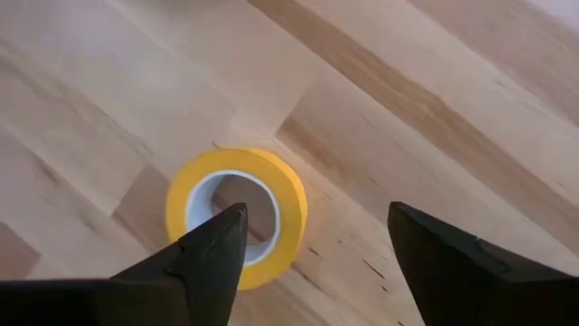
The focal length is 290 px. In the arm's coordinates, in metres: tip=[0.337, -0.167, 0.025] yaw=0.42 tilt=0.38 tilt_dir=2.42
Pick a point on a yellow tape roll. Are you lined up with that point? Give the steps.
Yellow tape roll: pixel (291, 210)
Spot straight below the gripper: (328, 200)
Offset right in the image ≈ -0.013 m
Offset up in the image ≈ -0.001 m
Image right, in the arm's axes = (cos(yaw), sin(yaw)) = (cos(0.42), sin(0.42)) = (0.913, 0.408)
Image up, in the arm's axes = (-sin(yaw), cos(yaw)) = (-0.408, 0.913)
Move = offset right · image right + offset up · image up = -0.013 · (0.913, 0.408) + (-0.001) · (-0.408, 0.913) = (-0.011, -0.006) m
Target = tip + move = (0.337, -0.167) + (-0.011, -0.006) = (0.326, -0.173) m
Distance to move = √((-0.011)² + (-0.006)²) = 0.013 m
Lined up (within 0.02 m)? 0.013 < 0.02, so yes
